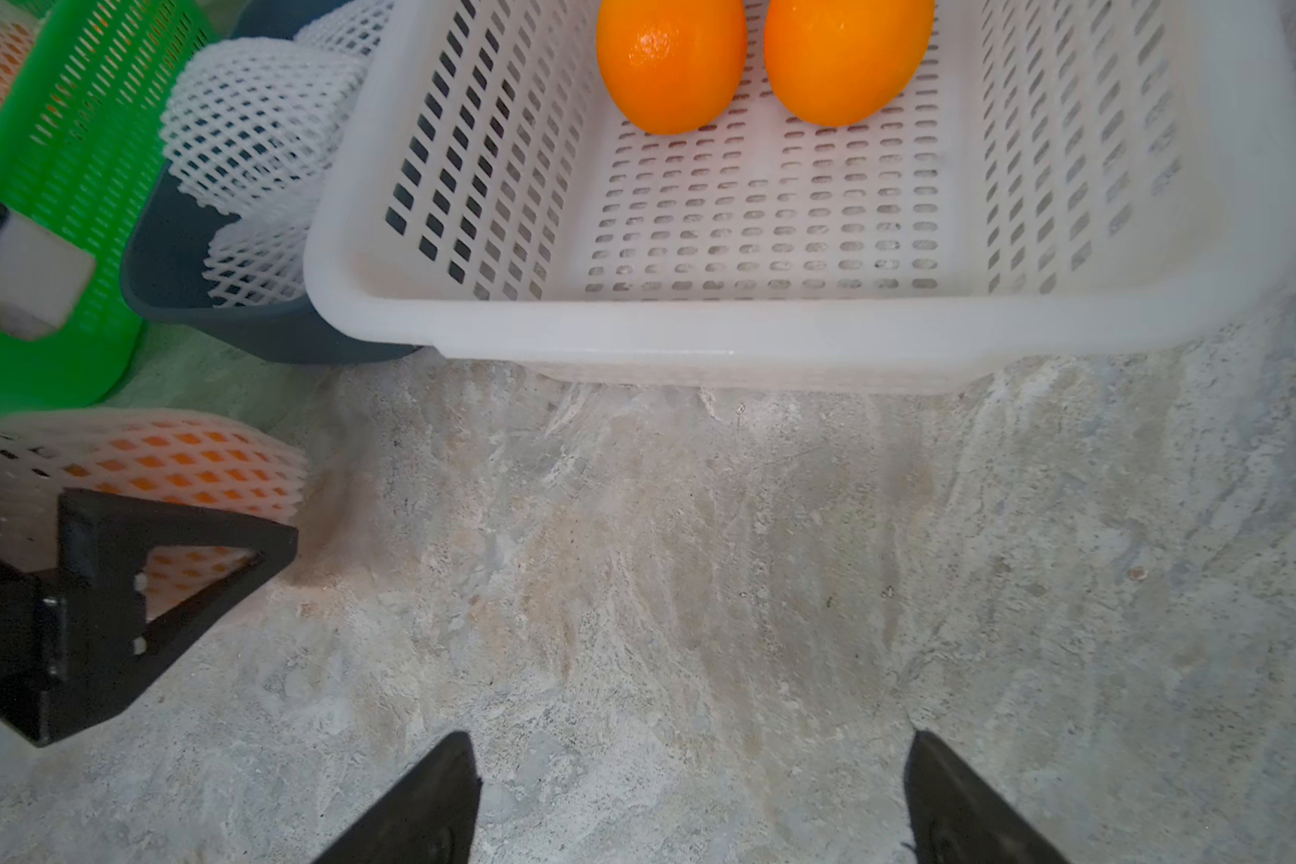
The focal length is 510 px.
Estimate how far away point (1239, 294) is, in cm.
10.5
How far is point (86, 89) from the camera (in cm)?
31.4
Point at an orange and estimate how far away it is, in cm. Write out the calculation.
Position in the image: (668, 32)
Edge pixels: (598, 60), (745, 60)
Size in pixels = 745 − 598 = 147 px
True size ≈ 7.2 cm
Distance = focal length × true size / size in pixels = 510 × 7.2 / 147 = 25.0 cm
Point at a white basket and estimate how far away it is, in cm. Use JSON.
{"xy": [1069, 201], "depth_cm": 16.5}
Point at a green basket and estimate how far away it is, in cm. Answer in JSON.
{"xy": [101, 170], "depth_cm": 32.2}
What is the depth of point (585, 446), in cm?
24.8
